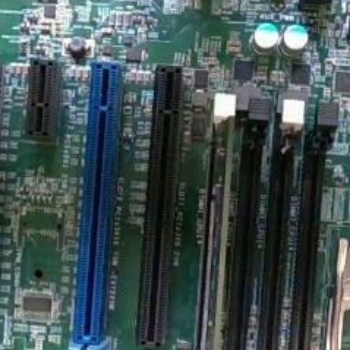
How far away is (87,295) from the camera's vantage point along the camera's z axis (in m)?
0.183

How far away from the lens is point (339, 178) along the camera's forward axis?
0.192 meters

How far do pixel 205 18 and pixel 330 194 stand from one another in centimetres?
7.2

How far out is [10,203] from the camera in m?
0.195

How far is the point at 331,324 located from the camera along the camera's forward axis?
186mm

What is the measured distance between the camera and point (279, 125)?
7.44 inches

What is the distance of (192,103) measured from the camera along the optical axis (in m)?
0.196

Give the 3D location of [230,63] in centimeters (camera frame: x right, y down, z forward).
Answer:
(1.8, -3.7, 19.7)

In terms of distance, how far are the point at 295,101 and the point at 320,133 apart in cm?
1.3

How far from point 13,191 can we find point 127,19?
0.069 m

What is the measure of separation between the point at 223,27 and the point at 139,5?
0.095 feet

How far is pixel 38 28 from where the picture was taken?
20.0 centimetres

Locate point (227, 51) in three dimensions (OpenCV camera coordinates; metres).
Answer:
(0.017, -0.041, 0.198)

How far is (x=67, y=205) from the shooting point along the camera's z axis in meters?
0.194
